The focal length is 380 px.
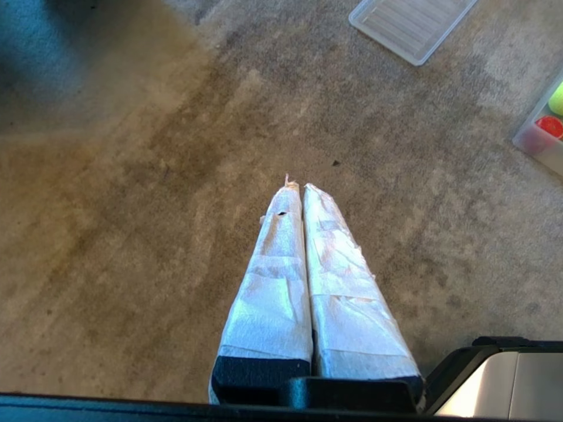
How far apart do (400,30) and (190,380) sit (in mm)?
787

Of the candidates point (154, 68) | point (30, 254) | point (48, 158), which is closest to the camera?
point (30, 254)

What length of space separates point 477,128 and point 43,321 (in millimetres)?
862

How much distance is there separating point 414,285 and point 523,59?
0.53 meters

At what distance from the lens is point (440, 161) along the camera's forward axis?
2.371 feet

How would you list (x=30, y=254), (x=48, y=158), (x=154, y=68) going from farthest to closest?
(x=154, y=68), (x=48, y=158), (x=30, y=254)

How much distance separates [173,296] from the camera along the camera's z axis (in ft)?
2.08

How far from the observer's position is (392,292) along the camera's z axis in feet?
2.14

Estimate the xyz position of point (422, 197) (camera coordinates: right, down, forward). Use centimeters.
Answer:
(25.4, -2.3, 70.1)

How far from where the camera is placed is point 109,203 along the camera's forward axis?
0.68m

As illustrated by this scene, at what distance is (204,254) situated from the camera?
2.157ft

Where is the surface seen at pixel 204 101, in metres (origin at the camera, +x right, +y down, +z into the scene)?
(-0.154, -0.215, 0.742)

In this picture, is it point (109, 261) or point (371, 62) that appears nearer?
point (109, 261)

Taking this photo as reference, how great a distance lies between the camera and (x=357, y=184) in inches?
27.71

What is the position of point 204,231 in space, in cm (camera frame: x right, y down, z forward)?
(-13.8, 3.8, 66.9)

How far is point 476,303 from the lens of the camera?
0.65m

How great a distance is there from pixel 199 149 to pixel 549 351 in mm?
595

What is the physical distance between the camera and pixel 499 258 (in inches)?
26.61

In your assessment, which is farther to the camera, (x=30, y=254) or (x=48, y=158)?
(x=48, y=158)

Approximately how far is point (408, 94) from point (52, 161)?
0.70 m

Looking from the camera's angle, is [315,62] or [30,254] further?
[315,62]

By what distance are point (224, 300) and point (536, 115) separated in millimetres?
666

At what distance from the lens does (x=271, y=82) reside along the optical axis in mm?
760
